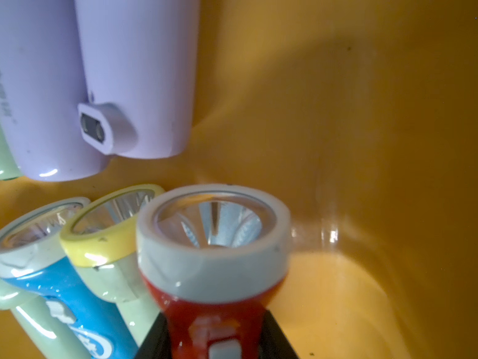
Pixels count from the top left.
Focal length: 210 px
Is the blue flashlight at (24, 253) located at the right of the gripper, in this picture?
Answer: nope
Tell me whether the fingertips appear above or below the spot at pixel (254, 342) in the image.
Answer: above
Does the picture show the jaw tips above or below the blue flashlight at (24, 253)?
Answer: below
